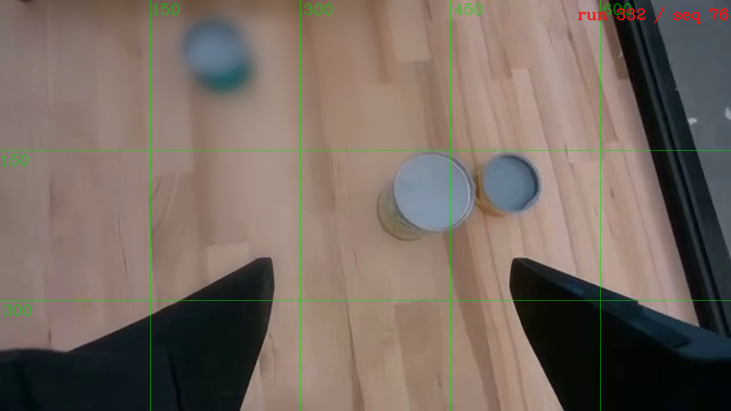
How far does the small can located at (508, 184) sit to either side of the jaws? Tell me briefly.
For the small can located at (508, 184): 14.4 centimetres right.
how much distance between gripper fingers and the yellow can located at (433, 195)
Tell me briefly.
approx 20.8 centimetres
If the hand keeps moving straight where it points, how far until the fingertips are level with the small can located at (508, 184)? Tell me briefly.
Looks like 28.0 centimetres.
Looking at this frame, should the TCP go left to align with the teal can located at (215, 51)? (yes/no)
yes
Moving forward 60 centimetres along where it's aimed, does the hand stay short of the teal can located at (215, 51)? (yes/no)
no
